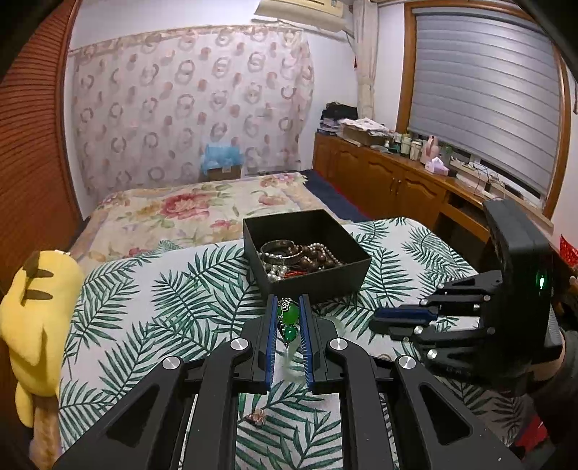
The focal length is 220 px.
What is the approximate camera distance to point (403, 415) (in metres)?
0.045

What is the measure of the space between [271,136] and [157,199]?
1309mm

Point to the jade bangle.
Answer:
(293, 361)

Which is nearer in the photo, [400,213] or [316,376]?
[316,376]

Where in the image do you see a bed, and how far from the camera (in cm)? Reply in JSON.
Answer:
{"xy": [188, 206], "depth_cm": 104.7}

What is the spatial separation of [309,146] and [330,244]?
7.020 feet

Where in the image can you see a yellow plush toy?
(33, 307)

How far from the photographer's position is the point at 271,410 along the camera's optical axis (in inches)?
6.17

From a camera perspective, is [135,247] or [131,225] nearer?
[135,247]

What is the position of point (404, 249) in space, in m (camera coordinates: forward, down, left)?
(0.370, 0.006, -0.214)

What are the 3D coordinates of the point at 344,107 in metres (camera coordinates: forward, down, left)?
(1.844, -1.377, -0.549)

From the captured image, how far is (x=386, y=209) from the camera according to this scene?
152.9 cm

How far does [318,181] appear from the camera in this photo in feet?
4.612

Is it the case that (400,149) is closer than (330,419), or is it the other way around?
(330,419)

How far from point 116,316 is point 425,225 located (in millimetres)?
1521

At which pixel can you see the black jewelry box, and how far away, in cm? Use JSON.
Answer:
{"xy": [307, 249], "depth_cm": 31.7}

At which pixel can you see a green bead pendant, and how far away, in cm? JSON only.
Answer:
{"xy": [290, 318], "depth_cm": 12.2}

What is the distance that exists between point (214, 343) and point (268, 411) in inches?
3.57

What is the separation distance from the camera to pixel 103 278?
0.250 m

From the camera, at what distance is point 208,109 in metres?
1.593

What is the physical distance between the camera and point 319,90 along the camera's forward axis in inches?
72.38

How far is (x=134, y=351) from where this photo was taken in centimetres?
17.8
